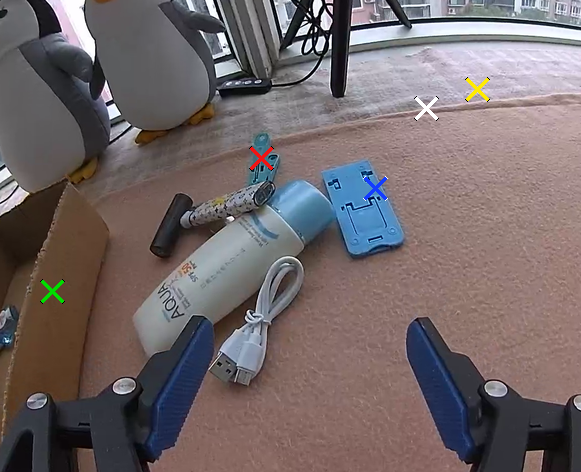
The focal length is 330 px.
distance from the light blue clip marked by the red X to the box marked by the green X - 18.1cm
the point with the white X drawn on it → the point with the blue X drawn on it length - 12.2cm
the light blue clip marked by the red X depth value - 24.6cm
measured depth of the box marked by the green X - 17.4cm
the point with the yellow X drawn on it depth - 28.8cm
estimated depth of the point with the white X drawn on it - 27.2cm
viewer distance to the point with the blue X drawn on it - 21.9cm
